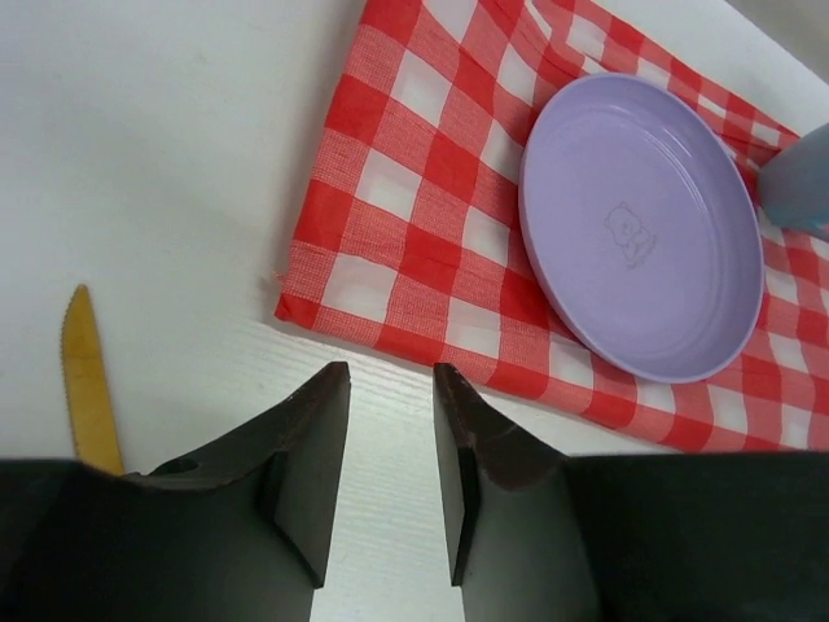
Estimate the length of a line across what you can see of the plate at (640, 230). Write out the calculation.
Actual span ≈ 19.5 cm
Opposite edges: (568, 86), (711, 373)
Span in the image = √((711 - 568)² + (373 - 86)²) = 321 px
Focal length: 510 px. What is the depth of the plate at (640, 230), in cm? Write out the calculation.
Depth = focal length · actual span / span in the image = 510 · 19.5 / 321 = 31.0 cm
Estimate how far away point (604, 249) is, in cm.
31.8
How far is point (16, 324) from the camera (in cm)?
19.8
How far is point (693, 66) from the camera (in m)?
0.40
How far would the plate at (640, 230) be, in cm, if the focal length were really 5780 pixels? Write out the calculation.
Depth = focal length · actual span / span in the image = 5780 · 19.5 / 321 = 351.1 cm
